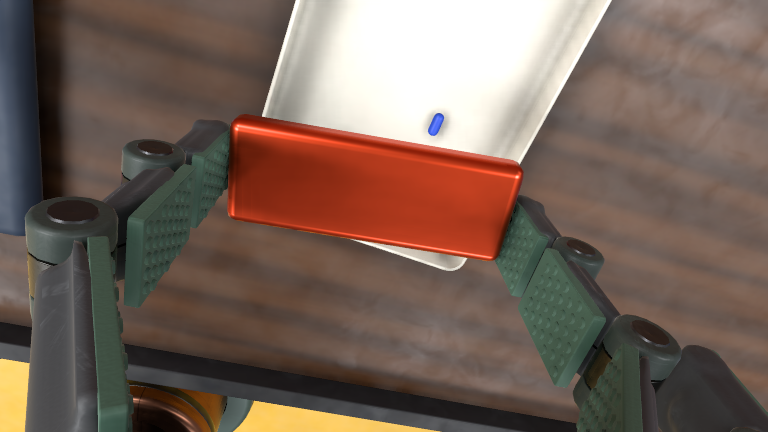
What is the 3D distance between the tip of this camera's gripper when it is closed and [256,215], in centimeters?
4.0

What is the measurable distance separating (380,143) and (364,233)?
3.3cm

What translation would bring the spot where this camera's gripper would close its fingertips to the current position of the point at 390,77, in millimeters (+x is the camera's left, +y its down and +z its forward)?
(-9, -95, 178)

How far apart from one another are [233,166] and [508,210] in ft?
0.31

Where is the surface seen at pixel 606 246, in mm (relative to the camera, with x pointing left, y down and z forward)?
(-193, 26, 423)

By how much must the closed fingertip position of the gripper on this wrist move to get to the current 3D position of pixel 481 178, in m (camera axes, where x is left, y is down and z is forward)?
(-0.037, -0.009, -0.007)

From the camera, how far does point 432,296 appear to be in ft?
1.45

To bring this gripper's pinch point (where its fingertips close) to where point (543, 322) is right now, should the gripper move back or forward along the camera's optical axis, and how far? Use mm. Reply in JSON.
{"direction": "back", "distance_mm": 30}

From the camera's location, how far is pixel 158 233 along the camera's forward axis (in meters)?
0.12

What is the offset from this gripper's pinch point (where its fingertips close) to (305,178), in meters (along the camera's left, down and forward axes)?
(0.022, -0.009, -0.005)

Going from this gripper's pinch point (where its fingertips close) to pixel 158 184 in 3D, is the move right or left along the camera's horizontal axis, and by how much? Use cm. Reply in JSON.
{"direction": "left", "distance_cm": 5.0}

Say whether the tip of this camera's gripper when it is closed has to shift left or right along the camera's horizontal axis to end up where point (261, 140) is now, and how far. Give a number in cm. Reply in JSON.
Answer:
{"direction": "left", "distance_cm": 3.5}

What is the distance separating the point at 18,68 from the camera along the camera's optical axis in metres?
0.32

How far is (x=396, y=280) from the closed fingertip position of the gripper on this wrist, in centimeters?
27.1

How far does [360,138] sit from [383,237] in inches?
1.42

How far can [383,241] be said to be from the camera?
175 mm

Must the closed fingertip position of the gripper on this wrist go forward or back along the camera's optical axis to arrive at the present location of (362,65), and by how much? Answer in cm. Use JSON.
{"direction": "forward", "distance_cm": 17.4}

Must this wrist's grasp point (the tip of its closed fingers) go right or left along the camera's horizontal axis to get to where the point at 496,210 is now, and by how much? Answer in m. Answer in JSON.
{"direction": "right", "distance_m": 0.043}

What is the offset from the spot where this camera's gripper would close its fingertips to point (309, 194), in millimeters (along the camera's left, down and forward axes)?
(21, -4, -3)

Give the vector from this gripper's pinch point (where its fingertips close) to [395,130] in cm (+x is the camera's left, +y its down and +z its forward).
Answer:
(-1.3, -6.1, 19.6)
